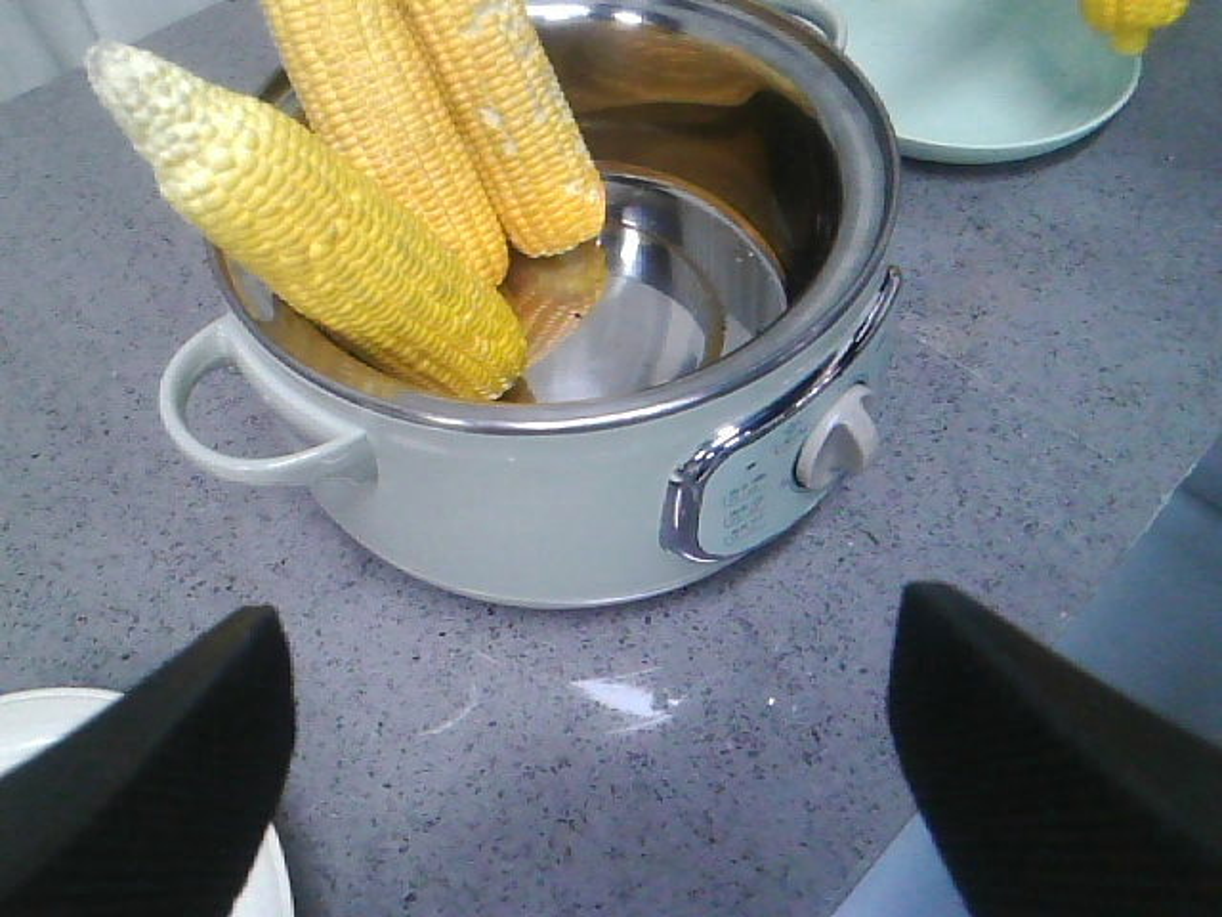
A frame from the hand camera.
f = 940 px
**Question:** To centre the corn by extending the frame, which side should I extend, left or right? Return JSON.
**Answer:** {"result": "left"}

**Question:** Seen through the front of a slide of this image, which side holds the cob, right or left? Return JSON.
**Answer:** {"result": "left"}

